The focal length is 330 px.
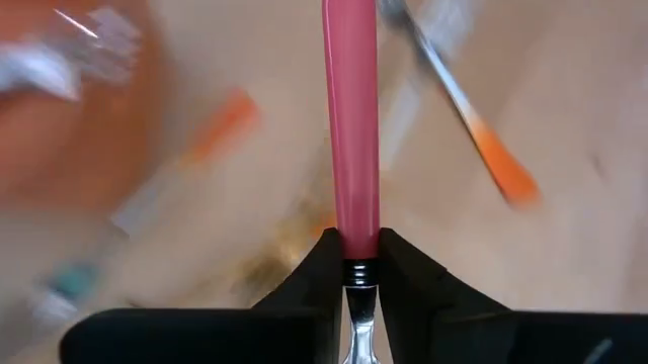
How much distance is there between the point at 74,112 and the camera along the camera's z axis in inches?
6.73

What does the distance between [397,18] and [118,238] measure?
0.208 meters

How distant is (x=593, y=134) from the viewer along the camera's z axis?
206 mm

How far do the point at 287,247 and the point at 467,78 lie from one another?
6.05 inches

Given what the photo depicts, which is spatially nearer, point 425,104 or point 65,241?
point 65,241

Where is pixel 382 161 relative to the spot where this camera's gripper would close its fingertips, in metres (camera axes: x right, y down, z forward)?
(0.021, -0.033, 0.076)

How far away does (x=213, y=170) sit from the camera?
175mm

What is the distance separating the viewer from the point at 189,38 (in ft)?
0.639

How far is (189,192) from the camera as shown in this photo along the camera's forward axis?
0.558ft

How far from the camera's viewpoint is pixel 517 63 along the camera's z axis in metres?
0.215

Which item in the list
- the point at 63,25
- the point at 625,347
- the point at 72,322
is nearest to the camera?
the point at 625,347

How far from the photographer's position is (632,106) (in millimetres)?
215

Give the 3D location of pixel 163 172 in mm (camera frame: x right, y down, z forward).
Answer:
(-86, -7, 171)

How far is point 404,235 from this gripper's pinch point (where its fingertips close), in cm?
7.4

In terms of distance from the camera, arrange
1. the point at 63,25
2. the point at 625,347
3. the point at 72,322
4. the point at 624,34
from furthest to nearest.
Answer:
the point at 624,34
the point at 63,25
the point at 72,322
the point at 625,347

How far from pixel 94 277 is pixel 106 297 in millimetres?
12

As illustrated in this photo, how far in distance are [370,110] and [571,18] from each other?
0.234 m

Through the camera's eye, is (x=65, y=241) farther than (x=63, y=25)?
No

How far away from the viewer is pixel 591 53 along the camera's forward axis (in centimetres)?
22.4

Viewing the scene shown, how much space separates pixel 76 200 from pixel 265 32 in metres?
0.140

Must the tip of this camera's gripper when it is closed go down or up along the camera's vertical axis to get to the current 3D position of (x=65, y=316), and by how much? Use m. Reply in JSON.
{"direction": "down", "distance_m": 0.042}

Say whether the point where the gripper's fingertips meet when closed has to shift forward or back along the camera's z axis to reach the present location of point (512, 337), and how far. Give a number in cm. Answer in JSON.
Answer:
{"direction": "back", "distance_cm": 7.1}

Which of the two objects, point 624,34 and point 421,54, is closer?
point 421,54

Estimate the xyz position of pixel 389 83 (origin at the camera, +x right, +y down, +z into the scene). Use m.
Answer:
(0.038, -0.062, 0.200)

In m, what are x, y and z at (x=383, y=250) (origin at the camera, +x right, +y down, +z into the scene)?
(0.015, 0.018, 0.090)

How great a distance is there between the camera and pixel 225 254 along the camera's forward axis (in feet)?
0.537
